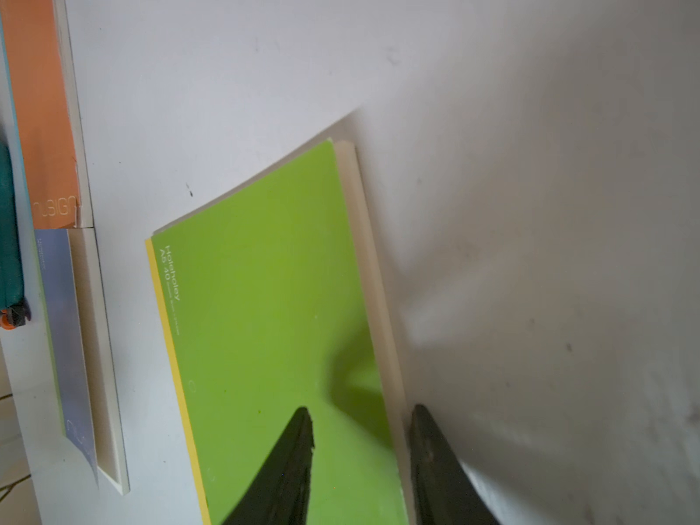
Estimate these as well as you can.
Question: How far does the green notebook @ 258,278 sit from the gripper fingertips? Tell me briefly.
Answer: 2.4 inches in a straight line.

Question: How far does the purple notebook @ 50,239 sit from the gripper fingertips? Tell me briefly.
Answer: 12.5 inches in a straight line.

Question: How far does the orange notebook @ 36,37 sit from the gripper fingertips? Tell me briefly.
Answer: 13.9 inches in a straight line.

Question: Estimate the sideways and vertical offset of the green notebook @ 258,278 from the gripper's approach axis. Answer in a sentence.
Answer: In the gripper's own frame, pointing the fingers straight at the green notebook @ 258,278 calls for a shift of 1.5 inches to the left and 1.2 inches up.

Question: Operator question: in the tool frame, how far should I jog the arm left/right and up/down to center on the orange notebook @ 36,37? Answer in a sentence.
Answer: Go 9.8 inches to the left and 5.1 inches up.

